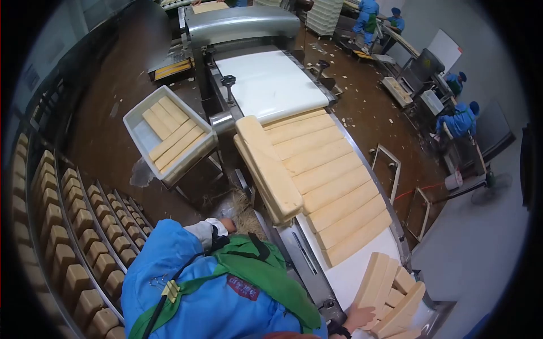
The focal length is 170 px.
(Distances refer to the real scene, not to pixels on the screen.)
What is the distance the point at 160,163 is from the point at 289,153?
0.72 metres

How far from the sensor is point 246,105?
0.71 m

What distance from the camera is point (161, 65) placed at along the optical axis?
1881 millimetres

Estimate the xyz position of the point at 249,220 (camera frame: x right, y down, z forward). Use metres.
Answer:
(-0.176, 0.451, 1.420)

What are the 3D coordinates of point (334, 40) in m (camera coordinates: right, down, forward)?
(1.462, -2.871, 2.932)

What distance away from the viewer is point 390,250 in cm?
59.5

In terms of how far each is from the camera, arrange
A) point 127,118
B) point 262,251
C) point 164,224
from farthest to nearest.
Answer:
point 127,118, point 262,251, point 164,224

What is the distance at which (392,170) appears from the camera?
181.6 centimetres

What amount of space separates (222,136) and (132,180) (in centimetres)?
145.9

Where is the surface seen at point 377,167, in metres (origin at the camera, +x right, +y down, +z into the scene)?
(1.290, 0.006, 1.792)

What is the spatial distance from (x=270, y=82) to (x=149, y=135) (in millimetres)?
832

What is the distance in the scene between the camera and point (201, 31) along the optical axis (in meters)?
0.64

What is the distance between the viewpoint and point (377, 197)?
660 millimetres

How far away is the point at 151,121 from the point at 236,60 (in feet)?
2.32

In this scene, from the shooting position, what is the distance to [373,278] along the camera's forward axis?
0.52 metres

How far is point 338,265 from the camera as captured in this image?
562 millimetres

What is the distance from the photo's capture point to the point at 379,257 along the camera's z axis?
56.5 cm

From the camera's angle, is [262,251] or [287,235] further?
[287,235]

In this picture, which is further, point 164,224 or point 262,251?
point 262,251

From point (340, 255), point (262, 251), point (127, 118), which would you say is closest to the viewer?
point (262, 251)

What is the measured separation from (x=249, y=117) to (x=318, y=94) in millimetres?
413

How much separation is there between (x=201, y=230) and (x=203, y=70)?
35.61 inches
